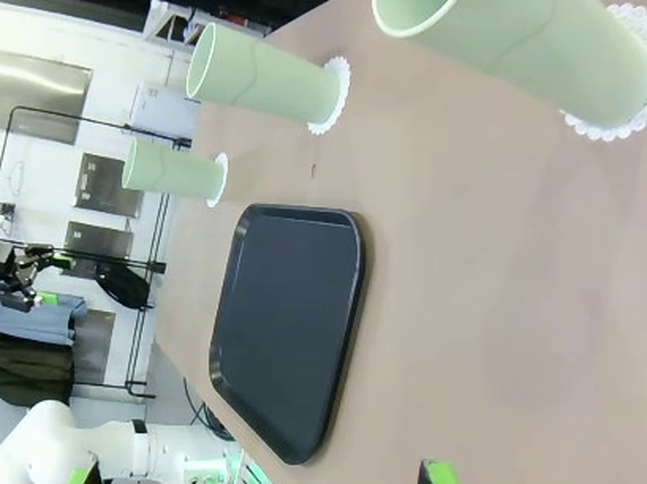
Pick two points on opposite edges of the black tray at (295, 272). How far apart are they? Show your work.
Physical size ≈ 26.6 cm
Edges: (260, 436), (309, 207)
Apparent size = √((309 - 260)² + (436 - 207)²) = 234 px
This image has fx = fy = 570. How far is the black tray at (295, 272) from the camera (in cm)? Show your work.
Depth = focal length · physical size / apparent size = 570 · 26.6 / 234 = 64.8 cm
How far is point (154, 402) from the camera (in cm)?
437.9
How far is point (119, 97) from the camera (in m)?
4.090
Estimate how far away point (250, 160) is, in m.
0.836
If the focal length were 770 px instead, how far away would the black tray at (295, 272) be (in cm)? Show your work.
Depth = focal length · physical size / apparent size = 770 · 26.6 / 234 = 87.5 cm
